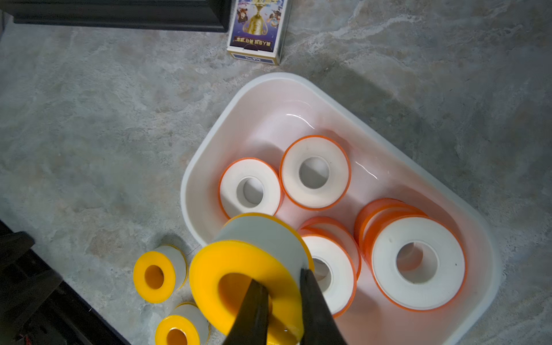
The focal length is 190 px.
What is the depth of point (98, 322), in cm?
27.4
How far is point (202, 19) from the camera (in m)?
0.229
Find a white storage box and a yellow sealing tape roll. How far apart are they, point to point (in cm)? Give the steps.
White storage box: at (279, 109), depth ~ 21.9 cm
Yellow sealing tape roll: at (257, 248), depth ~ 7.0 cm
Difference across the image ~ 9.0 cm
Depth difference = 21.9 - 7.0 = 14.9 cm
Distance = sqrt(difference across the image**2 + depth difference**2) = sqrt(9.0**2 + 14.9**2) = 17.4 cm
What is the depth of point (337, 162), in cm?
19.2
